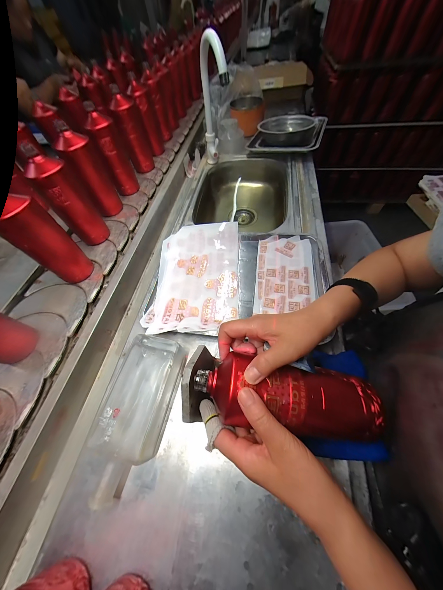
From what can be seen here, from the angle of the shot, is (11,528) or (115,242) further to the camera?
(115,242)

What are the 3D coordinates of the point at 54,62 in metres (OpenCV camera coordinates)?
(-1.035, -1.438, 1.204)

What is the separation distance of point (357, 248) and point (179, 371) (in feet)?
4.024

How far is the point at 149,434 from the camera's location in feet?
0.927

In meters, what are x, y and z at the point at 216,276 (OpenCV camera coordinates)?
(-0.012, -0.044, 0.465)

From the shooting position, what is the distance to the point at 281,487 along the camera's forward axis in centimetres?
17.2

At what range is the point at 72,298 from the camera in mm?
442

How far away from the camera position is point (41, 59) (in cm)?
114.7

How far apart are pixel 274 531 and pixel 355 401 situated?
19.8 centimetres

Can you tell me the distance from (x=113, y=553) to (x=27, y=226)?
1.688 feet

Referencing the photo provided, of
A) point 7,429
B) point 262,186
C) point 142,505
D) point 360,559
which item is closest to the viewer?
point 360,559

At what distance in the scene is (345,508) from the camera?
0.160 m

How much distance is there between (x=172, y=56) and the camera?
2.765ft

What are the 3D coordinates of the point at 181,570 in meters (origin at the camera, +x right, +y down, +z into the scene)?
(-0.050, 0.340, 0.240)

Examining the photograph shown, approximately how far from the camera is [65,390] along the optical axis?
33.2cm

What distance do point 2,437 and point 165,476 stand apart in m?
0.272

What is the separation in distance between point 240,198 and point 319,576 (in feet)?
2.864

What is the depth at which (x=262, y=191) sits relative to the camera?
28.85 inches

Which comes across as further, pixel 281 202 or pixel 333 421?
pixel 281 202

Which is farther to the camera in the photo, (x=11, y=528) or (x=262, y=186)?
(x=262, y=186)

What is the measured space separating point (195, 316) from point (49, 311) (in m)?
0.330

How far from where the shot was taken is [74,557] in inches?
10.05

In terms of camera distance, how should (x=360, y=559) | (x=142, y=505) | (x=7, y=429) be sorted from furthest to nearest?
(x=7, y=429)
(x=142, y=505)
(x=360, y=559)
